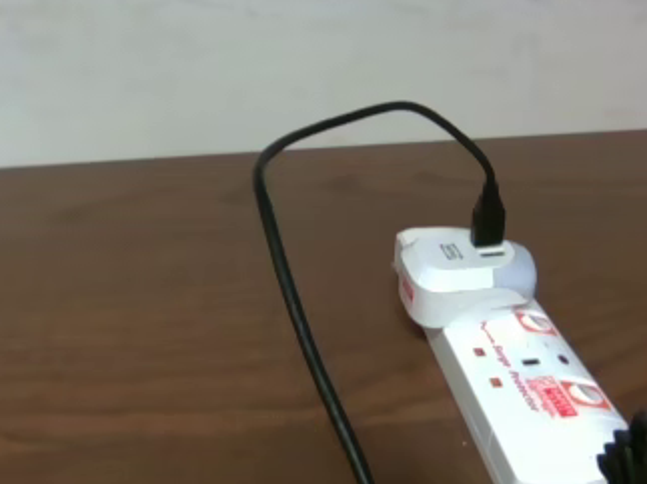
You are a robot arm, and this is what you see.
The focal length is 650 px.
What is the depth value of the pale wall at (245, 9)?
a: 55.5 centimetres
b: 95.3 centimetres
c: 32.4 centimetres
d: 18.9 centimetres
a
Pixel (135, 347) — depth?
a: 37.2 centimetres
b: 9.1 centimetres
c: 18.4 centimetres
a
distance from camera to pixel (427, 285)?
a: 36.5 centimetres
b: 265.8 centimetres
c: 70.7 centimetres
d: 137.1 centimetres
a
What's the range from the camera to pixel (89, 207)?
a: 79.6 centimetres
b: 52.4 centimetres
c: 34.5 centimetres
b
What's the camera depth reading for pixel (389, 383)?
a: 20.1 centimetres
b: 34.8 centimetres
b
